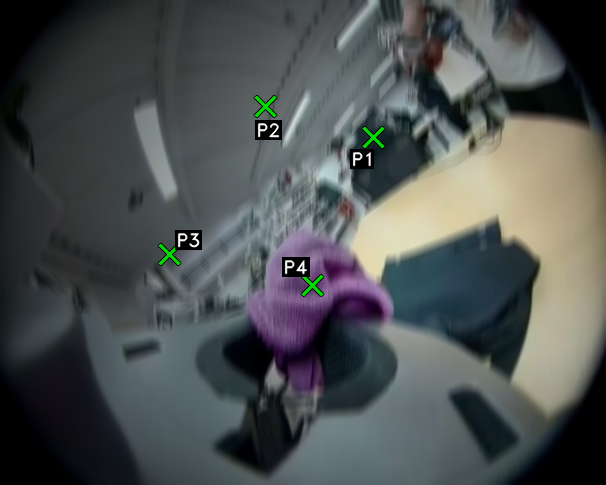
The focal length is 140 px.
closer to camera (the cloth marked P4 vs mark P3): the cloth marked P4
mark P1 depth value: 0.73 m
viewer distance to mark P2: 2.02 m
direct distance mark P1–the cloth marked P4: 1.03 m
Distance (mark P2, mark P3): 3.75 m
